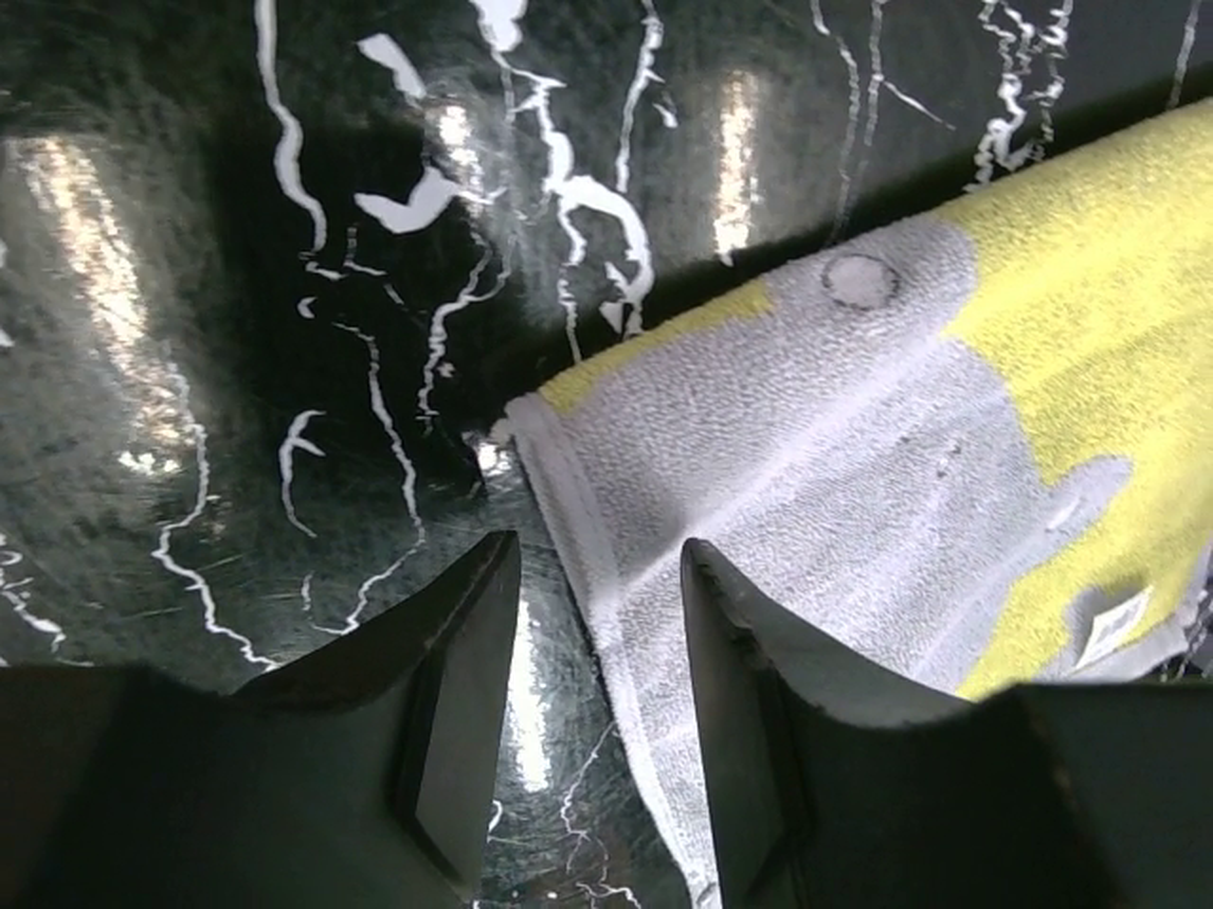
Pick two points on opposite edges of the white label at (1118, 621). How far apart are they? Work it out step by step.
True size: about 4.1 cm
Endpoints: (1077, 663), (1152, 588)
Size in the image = sqrt((1152 - 1077)^2 + (663 - 588)^2) = 106 px
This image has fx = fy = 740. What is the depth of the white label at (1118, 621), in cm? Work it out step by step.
Distance = focal length * true size / size in the image = 740 * 4.1 / 106 = 28.6 cm
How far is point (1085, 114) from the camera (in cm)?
17.0
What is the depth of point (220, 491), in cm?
13.6
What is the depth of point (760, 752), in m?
0.069
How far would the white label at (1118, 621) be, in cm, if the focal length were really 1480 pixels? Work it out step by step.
Distance = focal length * true size / size in the image = 1480 * 4.1 / 106 = 57.2 cm
